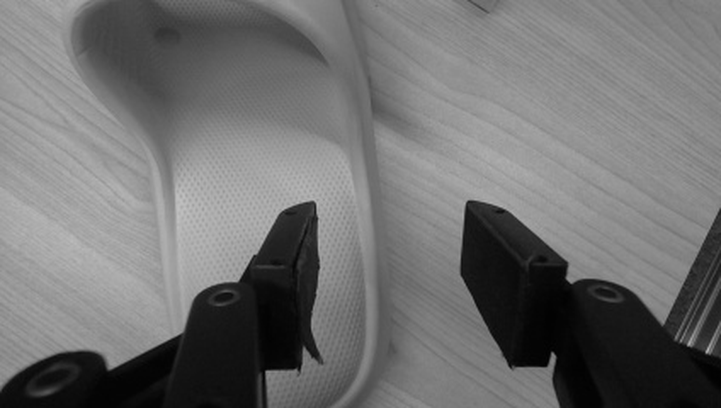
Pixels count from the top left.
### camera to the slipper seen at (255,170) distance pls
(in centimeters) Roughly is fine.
Roughly 15 centimeters

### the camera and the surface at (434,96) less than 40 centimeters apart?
Yes

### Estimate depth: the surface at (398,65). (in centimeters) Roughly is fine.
Roughly 19 centimeters

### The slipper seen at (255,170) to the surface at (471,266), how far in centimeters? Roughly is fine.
Roughly 9 centimeters

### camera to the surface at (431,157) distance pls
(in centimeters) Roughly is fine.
Roughly 18 centimeters

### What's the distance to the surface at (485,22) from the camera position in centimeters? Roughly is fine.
Roughly 19 centimeters

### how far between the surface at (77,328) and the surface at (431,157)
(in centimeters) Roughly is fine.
Roughly 18 centimeters

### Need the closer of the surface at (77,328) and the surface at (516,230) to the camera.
The surface at (516,230)

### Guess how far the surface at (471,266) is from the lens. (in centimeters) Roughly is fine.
Roughly 10 centimeters

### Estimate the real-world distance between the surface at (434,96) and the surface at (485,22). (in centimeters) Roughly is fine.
Roughly 5 centimeters

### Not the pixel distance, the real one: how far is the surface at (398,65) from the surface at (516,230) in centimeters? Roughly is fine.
Roughly 13 centimeters

